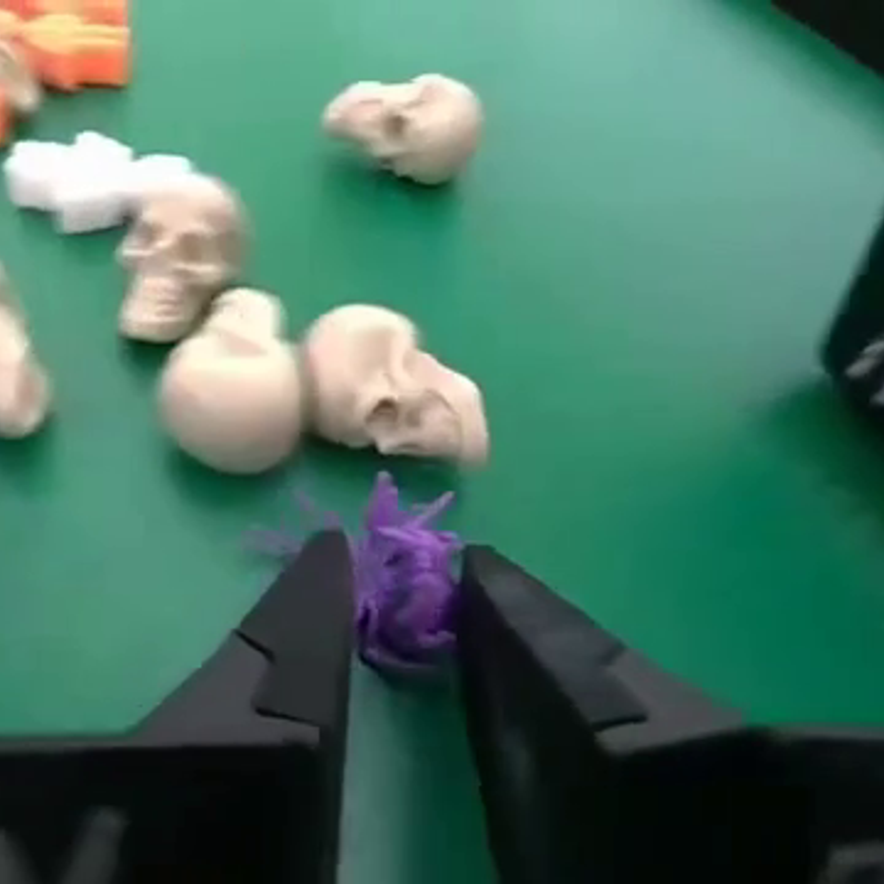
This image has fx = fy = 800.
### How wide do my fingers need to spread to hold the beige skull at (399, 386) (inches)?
About 1.1 inches.

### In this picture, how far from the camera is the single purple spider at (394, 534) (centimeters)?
About 11.7 centimeters.

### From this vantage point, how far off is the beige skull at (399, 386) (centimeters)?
About 12.3 centimeters.

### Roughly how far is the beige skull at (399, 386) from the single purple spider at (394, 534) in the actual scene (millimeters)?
About 23 millimeters.

